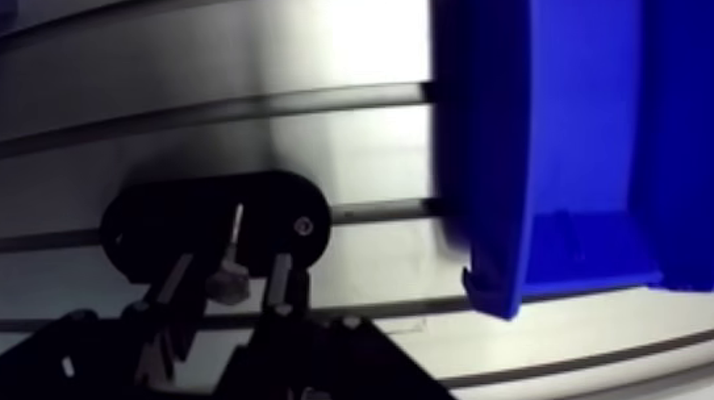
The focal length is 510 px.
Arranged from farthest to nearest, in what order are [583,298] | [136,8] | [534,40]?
[583,298] → [136,8] → [534,40]

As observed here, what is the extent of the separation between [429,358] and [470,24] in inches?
6.32

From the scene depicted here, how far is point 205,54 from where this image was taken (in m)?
0.19

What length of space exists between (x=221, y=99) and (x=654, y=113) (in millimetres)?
190

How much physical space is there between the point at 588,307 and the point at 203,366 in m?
0.20

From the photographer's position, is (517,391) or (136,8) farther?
(517,391)

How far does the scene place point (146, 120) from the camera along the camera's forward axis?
20.7 cm

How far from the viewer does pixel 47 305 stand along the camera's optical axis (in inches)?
8.94

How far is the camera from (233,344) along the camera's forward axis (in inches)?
9.36

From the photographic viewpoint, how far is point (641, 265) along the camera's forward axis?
19.8 centimetres

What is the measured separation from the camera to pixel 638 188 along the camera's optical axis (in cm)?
21.4

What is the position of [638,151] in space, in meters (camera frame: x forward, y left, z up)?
(0.209, -0.132, 0.024)

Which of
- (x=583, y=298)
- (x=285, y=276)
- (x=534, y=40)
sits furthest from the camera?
(x=583, y=298)

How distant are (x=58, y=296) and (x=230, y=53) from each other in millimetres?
154

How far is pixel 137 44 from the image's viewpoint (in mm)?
189

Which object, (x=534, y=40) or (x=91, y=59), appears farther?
(x=91, y=59)

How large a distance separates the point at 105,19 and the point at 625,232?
9.95 inches

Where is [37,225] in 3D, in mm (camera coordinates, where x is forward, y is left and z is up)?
(213, 157, -11)

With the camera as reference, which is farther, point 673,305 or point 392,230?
point 673,305

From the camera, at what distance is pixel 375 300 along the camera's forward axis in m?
0.23

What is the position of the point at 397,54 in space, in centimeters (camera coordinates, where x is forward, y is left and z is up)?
(19.7, -1.7, 5.8)

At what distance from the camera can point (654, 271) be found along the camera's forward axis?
196 millimetres

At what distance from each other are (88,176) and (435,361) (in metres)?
0.19
